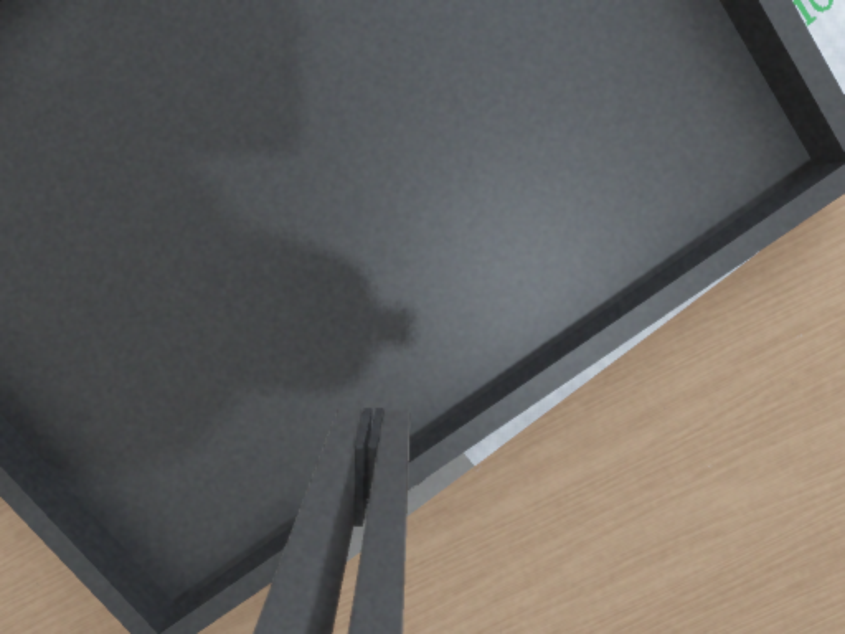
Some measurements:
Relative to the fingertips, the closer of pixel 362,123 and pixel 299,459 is pixel 299,459.
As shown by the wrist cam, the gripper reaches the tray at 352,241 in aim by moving up.
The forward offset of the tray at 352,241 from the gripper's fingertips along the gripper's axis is 61 mm.
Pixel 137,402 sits 102 mm from the gripper's fingertips.
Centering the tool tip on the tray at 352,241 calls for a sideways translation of 11 mm to the left.
